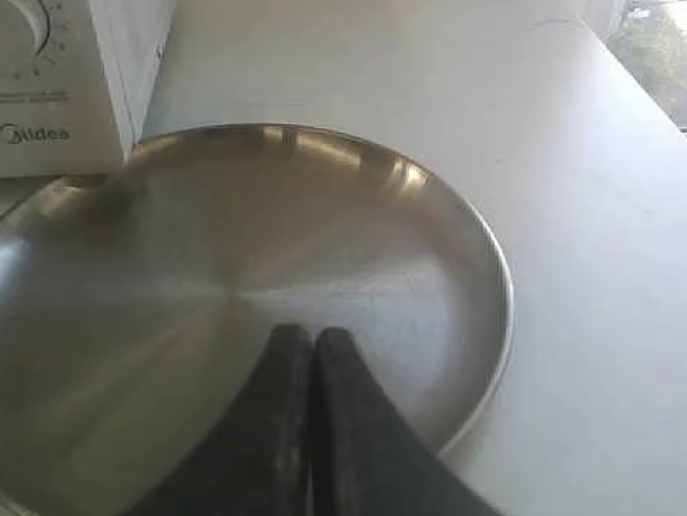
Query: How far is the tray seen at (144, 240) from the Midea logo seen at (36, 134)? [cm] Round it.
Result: about 9 centimeters
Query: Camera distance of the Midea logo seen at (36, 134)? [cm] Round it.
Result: about 38 centimeters
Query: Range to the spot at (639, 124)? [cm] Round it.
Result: about 47 centimeters
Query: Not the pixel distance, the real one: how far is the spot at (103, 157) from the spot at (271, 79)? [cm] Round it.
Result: about 18 centimeters
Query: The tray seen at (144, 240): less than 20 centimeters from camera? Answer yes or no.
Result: no
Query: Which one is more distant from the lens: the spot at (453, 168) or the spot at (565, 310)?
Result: the spot at (453, 168)
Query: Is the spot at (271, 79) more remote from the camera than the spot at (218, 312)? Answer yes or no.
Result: yes
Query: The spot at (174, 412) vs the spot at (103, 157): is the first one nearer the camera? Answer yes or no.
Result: yes
